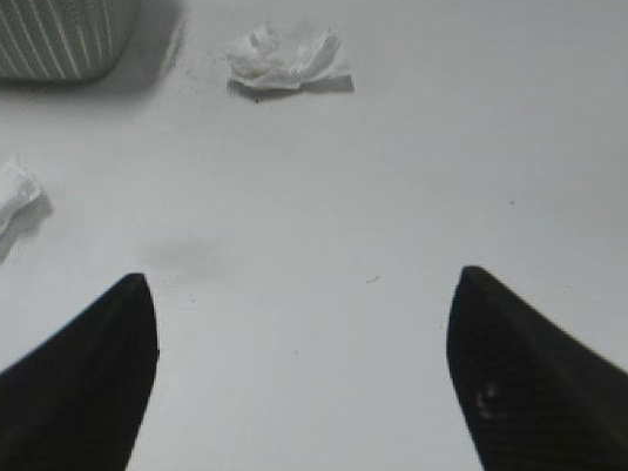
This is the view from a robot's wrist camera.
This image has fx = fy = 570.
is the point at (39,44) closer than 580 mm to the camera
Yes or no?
Yes.
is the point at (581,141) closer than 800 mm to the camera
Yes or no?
Yes.
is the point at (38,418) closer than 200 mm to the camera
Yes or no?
Yes.
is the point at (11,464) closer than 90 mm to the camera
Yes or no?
Yes.
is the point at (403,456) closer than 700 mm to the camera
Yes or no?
Yes.
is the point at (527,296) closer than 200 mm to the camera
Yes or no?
No.
